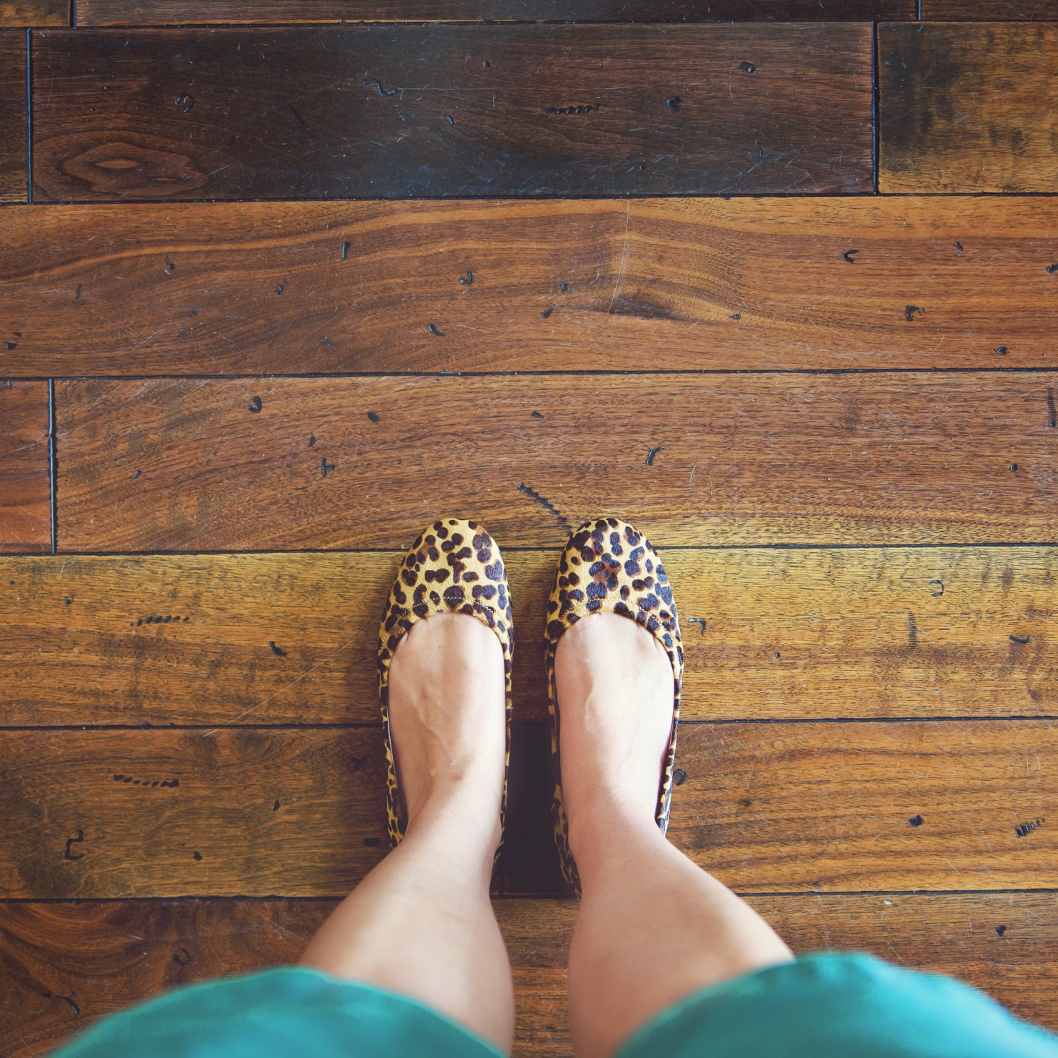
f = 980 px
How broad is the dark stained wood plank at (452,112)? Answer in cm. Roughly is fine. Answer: Around 11 centimeters across.
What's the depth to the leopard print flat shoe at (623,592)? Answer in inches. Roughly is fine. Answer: It's about 26 inches away.
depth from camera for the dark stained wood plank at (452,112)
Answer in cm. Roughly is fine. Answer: Somewhere near 67 centimeters.
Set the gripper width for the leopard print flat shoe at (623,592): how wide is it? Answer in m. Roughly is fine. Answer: I'd estimate 0.09 meters.
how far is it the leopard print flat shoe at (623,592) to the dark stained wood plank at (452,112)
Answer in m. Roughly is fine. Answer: It's about 0.35 meters.
